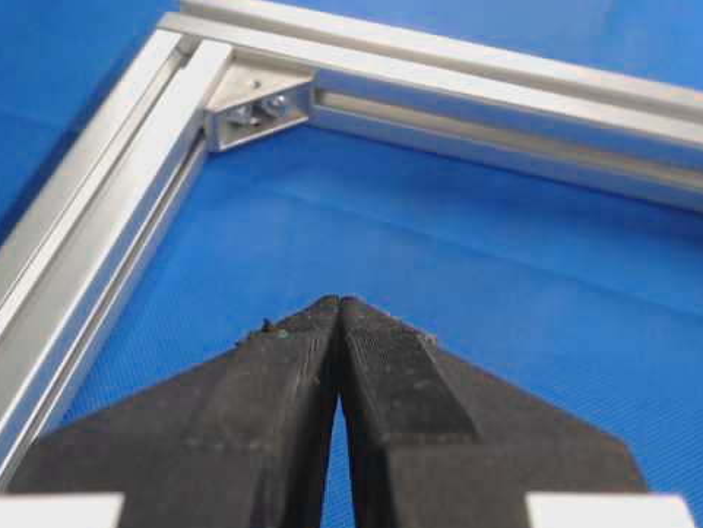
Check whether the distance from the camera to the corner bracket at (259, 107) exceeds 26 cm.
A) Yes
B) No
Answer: A)
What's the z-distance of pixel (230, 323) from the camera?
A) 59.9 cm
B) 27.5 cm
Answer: B)
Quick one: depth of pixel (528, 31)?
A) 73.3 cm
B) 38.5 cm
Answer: B)
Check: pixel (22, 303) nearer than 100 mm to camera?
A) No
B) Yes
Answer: A)
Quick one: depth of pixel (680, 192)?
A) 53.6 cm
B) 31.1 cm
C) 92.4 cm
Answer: B)
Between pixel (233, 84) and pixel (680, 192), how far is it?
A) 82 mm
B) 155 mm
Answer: B)
